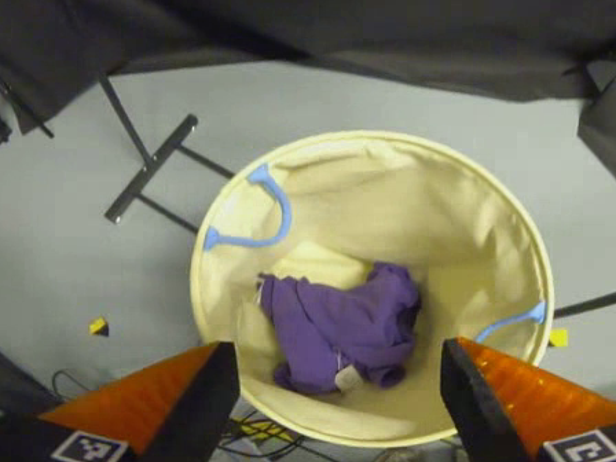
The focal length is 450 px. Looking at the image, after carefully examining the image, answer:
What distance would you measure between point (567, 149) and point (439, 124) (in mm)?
364

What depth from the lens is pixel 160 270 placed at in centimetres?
83.2

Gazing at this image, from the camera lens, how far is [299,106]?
0.964 meters

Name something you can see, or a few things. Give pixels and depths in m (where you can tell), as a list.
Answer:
- laundry hamper [480, 219]
- floor [52, 260]: 0.847 m

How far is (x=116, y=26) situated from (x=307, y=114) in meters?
0.488

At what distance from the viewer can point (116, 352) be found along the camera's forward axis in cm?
78.1

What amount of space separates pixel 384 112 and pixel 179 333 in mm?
700

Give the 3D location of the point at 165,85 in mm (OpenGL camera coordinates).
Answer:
(-355, 385, -977)

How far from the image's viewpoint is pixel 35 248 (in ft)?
2.814

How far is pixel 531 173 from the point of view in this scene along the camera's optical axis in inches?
37.43

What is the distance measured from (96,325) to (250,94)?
67.5 cm

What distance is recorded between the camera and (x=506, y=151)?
3.173 ft

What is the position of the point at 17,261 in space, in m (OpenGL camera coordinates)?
(-0.656, -0.116, -0.847)

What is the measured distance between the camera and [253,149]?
3.048ft

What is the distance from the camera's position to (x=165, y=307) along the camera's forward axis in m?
0.809
